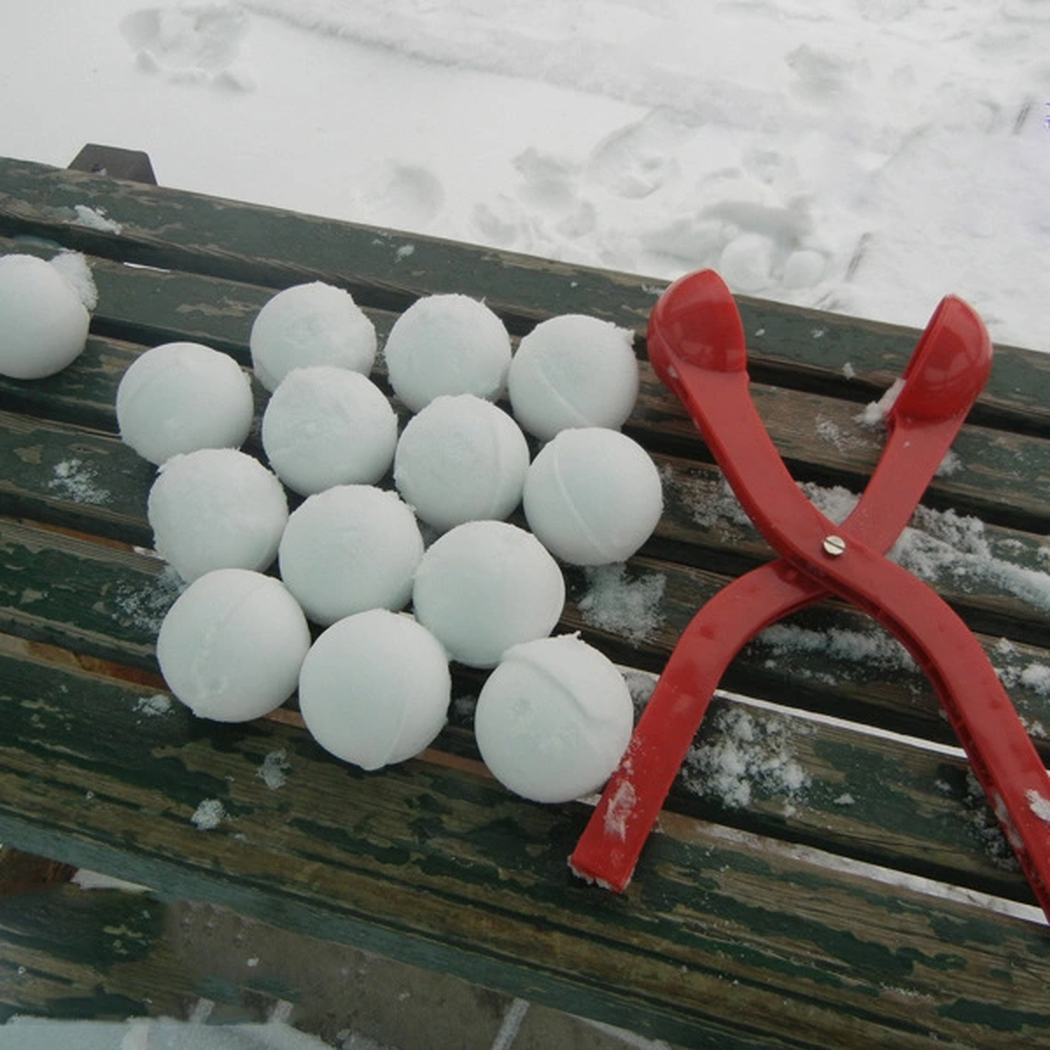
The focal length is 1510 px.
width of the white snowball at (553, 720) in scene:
7.0 centimeters
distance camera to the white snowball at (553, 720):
62.7 centimeters
